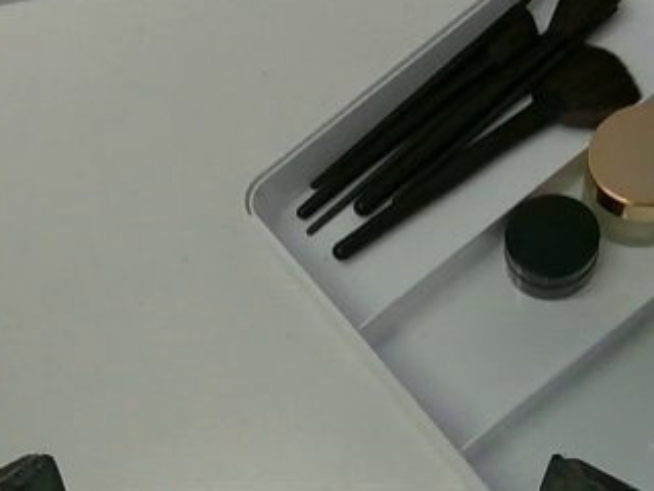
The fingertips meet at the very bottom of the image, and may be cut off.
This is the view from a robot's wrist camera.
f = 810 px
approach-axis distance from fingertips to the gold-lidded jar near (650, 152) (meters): 0.24
